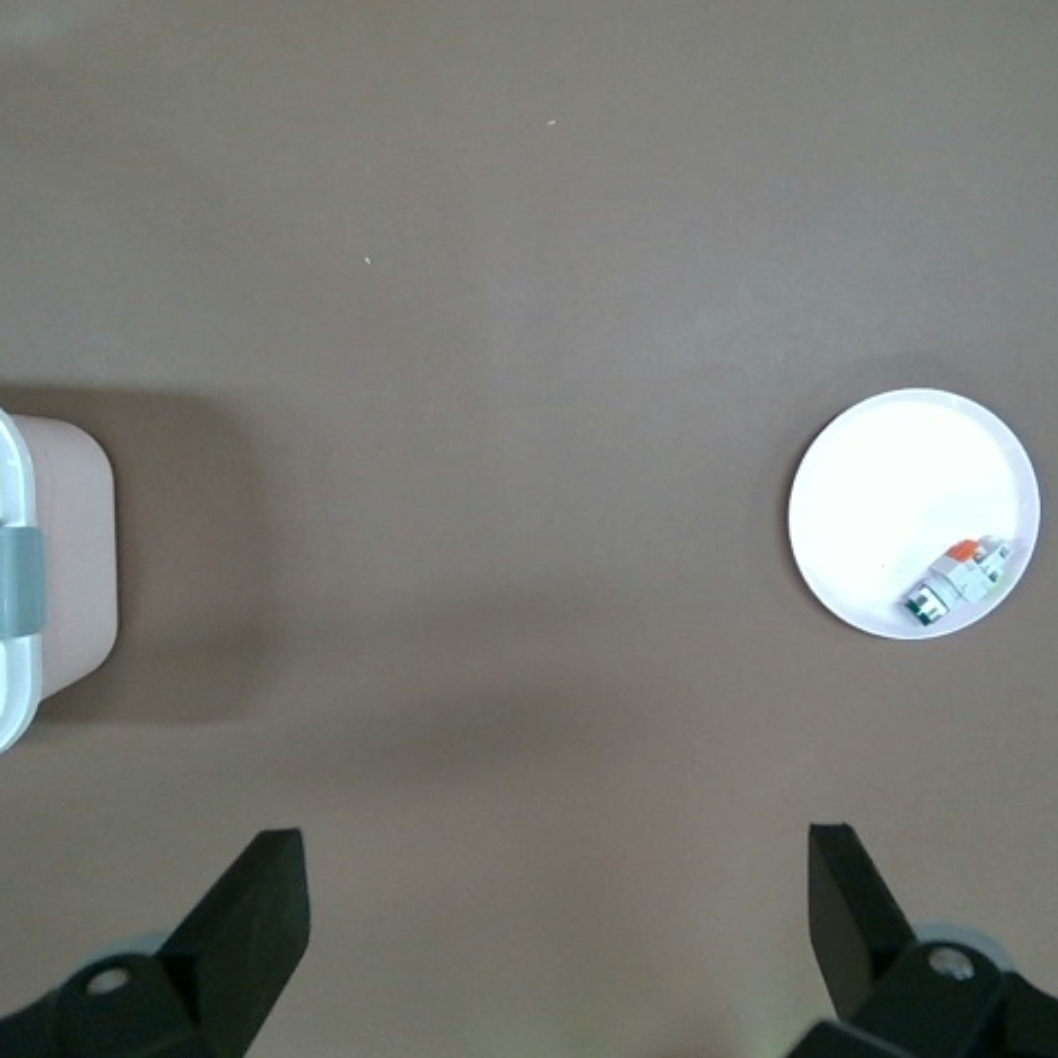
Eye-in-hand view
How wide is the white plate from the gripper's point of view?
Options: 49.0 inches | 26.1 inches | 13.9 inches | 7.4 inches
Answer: 7.4 inches
